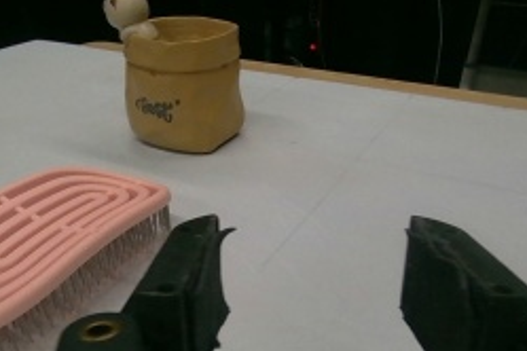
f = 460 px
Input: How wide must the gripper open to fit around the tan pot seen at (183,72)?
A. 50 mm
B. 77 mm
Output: B
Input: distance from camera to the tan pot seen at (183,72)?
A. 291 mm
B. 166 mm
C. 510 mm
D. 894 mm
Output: A
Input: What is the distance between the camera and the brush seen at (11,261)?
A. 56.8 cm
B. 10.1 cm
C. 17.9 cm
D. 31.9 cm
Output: C
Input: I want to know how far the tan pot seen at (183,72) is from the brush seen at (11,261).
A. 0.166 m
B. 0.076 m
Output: A
